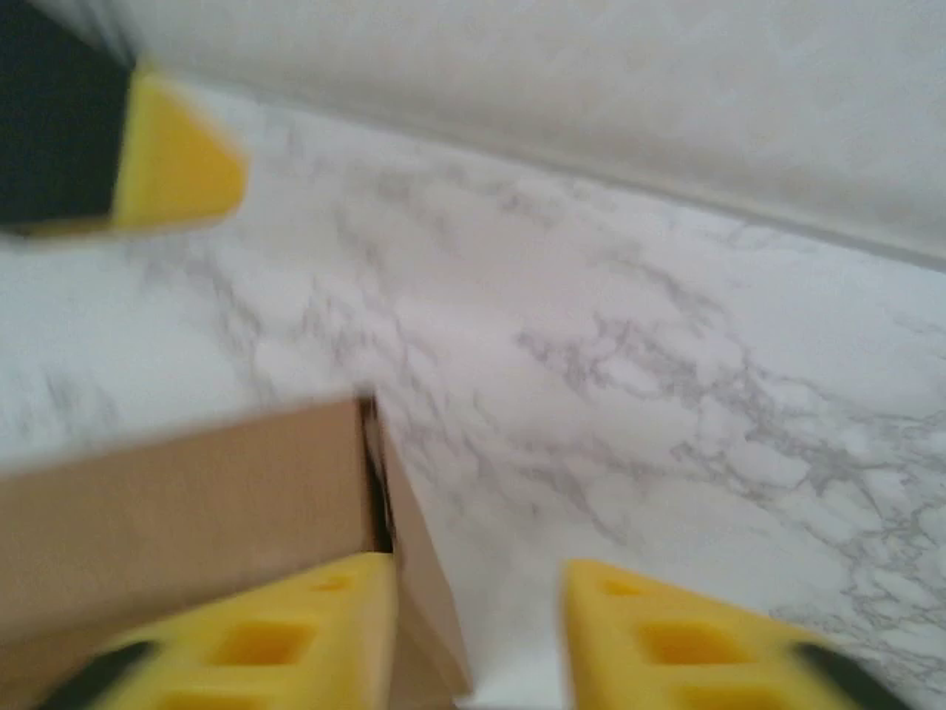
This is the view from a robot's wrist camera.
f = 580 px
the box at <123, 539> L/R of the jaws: left
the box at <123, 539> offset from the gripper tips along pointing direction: 1.5 inches
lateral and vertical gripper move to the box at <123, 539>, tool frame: left 3.3 inches, then down 1.0 inches
